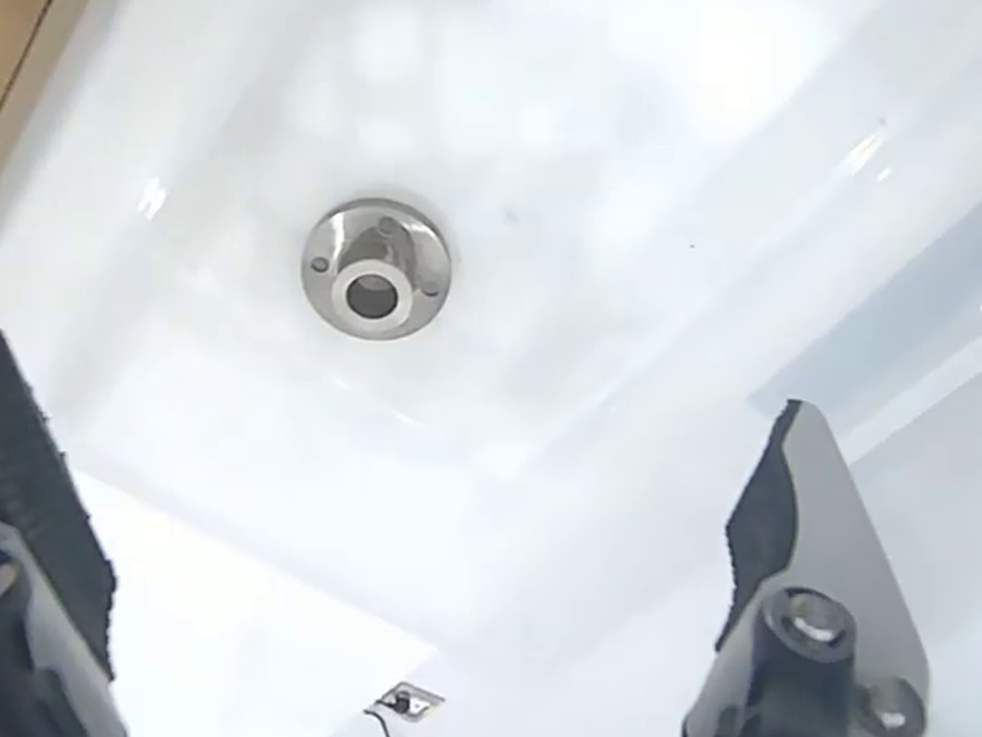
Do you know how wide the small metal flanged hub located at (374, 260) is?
That'd be about 5.5 cm.
